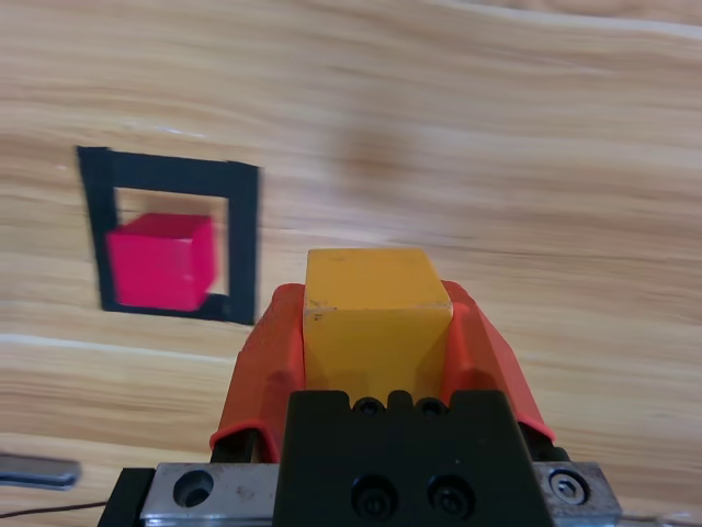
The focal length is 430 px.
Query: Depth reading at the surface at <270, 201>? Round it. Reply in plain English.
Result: I'd estimate 10 inches.
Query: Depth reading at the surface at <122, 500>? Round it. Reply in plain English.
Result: I'd estimate 3 inches.
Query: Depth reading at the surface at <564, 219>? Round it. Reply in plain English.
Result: I'd estimate 9 inches.
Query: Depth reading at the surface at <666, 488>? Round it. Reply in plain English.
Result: I'd estimate 13 inches.
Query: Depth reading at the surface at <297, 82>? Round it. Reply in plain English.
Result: I'd estimate 9 inches.
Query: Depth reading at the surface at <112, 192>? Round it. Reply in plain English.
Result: I'd estimate 10 inches.
